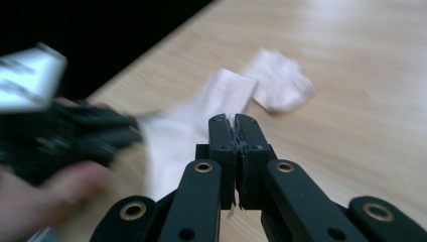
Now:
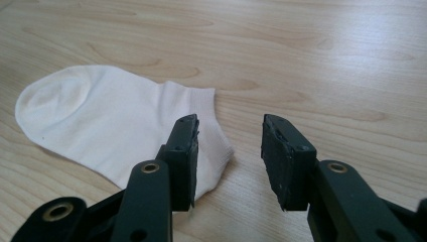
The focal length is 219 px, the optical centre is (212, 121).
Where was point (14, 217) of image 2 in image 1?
hidden
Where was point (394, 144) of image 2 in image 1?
out of view
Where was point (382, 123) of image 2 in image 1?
out of view
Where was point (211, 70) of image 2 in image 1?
[380, 93]
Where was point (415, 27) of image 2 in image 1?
out of view
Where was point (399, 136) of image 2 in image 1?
out of view
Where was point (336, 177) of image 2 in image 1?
on the gripper
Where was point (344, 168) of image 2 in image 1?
on the gripper
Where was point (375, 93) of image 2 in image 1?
out of view
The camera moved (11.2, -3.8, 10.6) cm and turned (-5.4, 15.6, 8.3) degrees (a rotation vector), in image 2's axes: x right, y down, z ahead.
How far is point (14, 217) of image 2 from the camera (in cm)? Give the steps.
Same point in image 1: hidden, so can't triangulate
Depth: about 14.1 cm
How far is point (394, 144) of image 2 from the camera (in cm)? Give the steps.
Same point in image 1: out of view, so can't triangulate
Depth: about 12.5 cm
